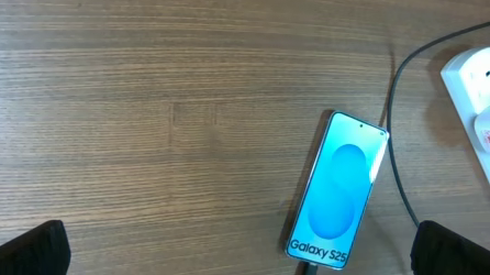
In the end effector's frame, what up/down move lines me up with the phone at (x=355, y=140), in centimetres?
10.6 centimetres down
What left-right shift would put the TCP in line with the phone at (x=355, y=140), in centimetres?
10.9 centimetres to the right
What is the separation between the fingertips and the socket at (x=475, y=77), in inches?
14.9 inches
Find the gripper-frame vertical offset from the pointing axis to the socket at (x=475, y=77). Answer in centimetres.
5.8 centimetres down
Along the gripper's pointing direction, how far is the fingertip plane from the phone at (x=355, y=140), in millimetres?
233 millimetres
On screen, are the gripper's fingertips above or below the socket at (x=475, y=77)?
below
